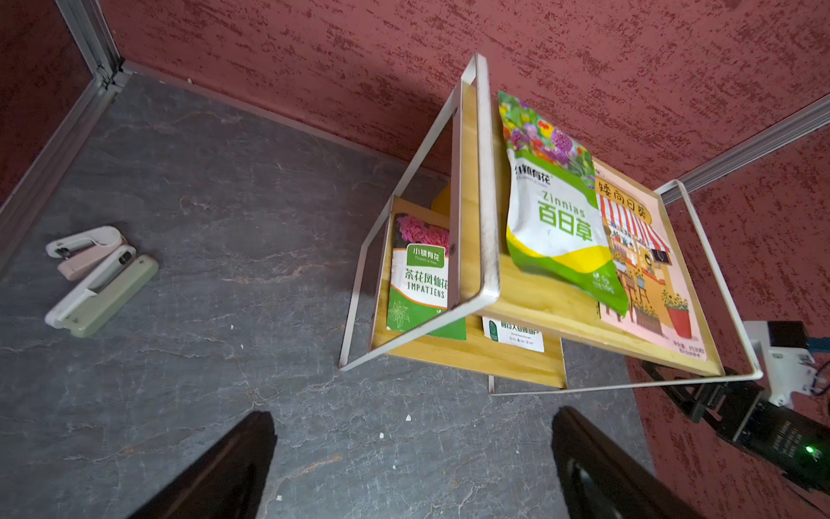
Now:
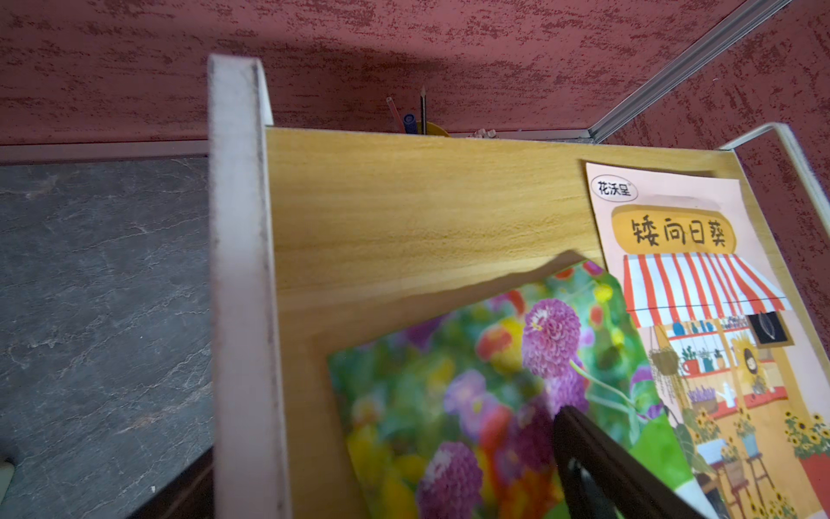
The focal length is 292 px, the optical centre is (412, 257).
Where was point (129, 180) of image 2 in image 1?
[280, 135]
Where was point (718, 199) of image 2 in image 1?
[645, 201]
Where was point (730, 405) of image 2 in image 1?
[633, 264]
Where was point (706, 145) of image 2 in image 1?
hidden
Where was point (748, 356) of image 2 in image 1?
[647, 257]
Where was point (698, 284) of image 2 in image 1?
[627, 219]
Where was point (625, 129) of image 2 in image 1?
hidden
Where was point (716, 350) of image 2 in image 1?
[630, 243]
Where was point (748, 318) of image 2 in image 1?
[651, 249]
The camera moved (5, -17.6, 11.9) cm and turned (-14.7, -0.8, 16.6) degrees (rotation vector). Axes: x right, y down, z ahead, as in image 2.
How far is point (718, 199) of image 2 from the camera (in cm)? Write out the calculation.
Match in image 1: (645, 201)
Lens distortion: small
With the camera's turn undone = (645, 201) rotated by (14.7, 0.8, -16.6) degrees = (640, 40)
Disparity in y = 40 − 199 = -159 px
Pixels from centre = 40 − 257 = -217 px
Depth = (focal length × move down − pixels from centre × move ahead) / disparity = (292 × (-17.6) − (-217) × 11.9) / (-159) = (-5139.2 − (-2582.3)) / (-159) = -2556.9 / (-159) = 16.1 cm
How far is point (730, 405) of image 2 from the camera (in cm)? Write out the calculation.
Match in image 1: (633, 264)
Lens distortion: small, but non-square pixels can throw off triangulation
Depth by eye ≈ 12.5 cm
